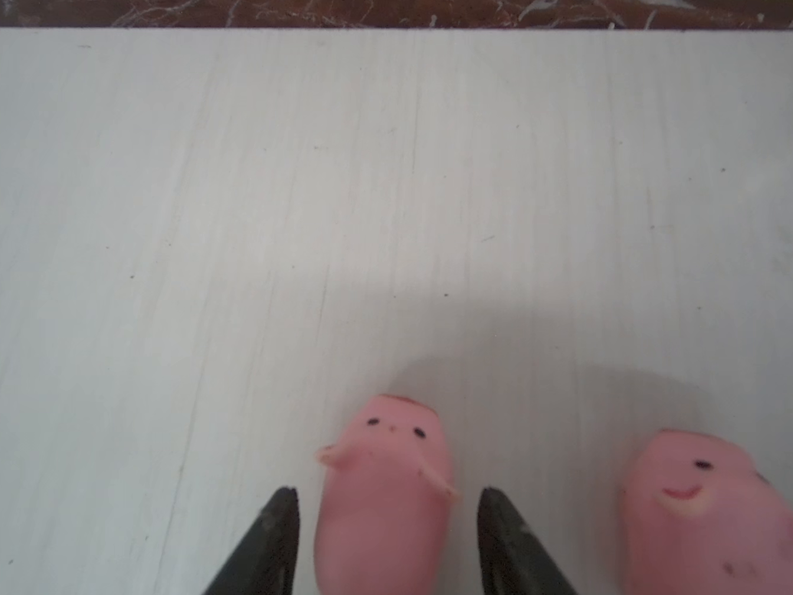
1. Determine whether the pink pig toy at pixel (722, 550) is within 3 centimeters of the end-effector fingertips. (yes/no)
no
